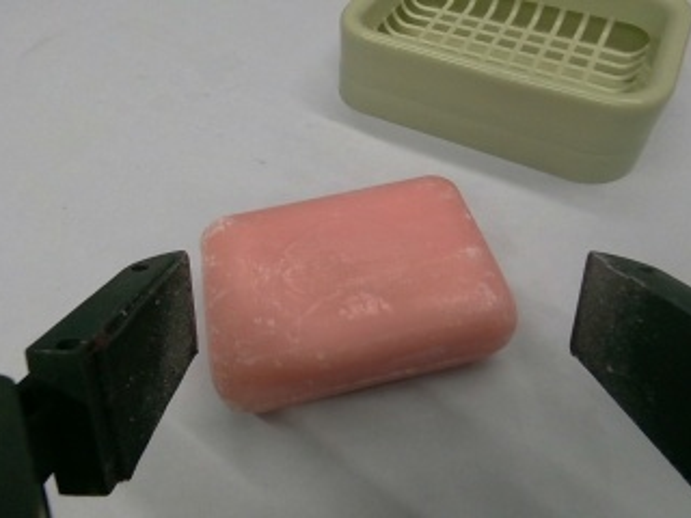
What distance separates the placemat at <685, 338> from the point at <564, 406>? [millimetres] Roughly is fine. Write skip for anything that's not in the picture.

skip

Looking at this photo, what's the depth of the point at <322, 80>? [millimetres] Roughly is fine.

213mm

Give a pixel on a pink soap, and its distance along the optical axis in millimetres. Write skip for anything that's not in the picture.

<353, 285>, 117mm

